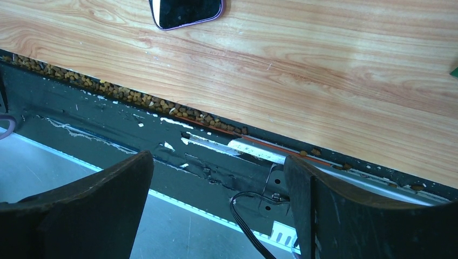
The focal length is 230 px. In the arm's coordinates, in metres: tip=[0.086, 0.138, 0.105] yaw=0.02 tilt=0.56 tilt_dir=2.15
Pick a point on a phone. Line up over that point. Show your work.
Phone: at (177, 13)
Spot straight below the gripper: (251, 109)
Offset right in the image ≈ -0.067 m
Offset up in the image ≈ 0.088 m
Image right, in the arm's axes = (cos(yaw), sin(yaw)) = (cos(0.02), sin(0.02)) = (1.000, 0.020)
Image up, in the arm's axes = (-sin(yaw), cos(yaw)) = (-0.020, 1.000)
Move = offset right × image right + offset up × image up = -0.067 × (1.000, 0.020) + 0.088 × (-0.020, 1.000) = (-0.069, 0.087) m
Target = tip + move = (0.086, 0.138) + (-0.069, 0.087) = (0.017, 0.225) m
Length of the move = √((-0.069)² + 0.087²) = 0.111 m
Lined up before moving (within 0.02 m)? 0.111 ≥ 0.02, so no
